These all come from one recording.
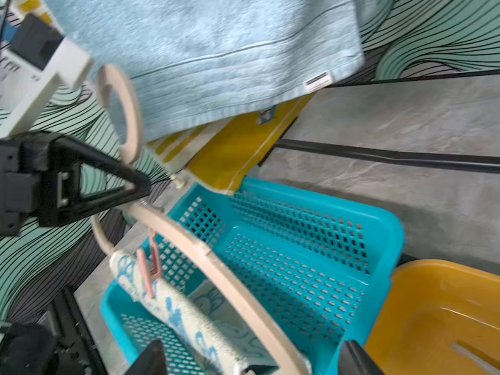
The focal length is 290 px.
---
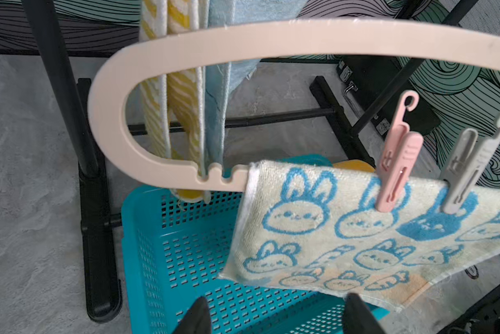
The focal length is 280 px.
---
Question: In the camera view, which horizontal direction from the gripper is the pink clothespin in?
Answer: Right.

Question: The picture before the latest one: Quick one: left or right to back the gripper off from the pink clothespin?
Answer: Right.

